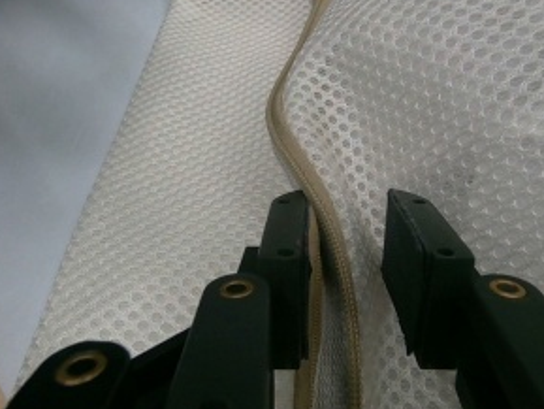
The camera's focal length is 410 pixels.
### Would pixel (202,236) be more than 0.05 metres from the camera in this shot? True or false?
True.

### Tell me the distance between the camera and the zipper at (328,229). Measure in m. Roughly is fine.
Approx. 0.10 metres.

### Pixel (66,136) — depth? Measure in m. Roughly is fine.
Approx. 0.17 metres.

### Is pixel (418,270) nearer to the camera than pixel (159,102), or the other way round?
Pixel (418,270).

### As seen in the photo, which lies farther from the camera: pixel (138,372) or pixel (366,183)?
Pixel (366,183).

### What's the depth to pixel (53,293)? Measure in m. Roughly is fine.
Approx. 0.13 metres.

### What's the straight distance from the zipper at (328,229) over to pixel (66,136)? Measure in m. Roughly is fine.
Approx. 0.12 metres.

